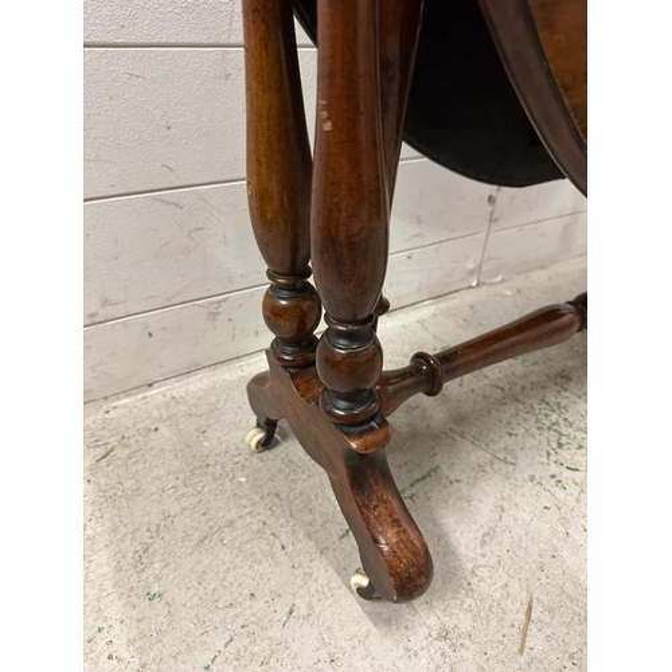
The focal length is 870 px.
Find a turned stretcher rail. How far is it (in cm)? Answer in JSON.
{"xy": [480, 354], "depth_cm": 93.8}
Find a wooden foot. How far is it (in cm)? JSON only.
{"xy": [354, 481], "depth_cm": 77.0}
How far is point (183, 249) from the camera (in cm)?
102.1
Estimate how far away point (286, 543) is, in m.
0.861
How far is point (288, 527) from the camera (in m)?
0.879
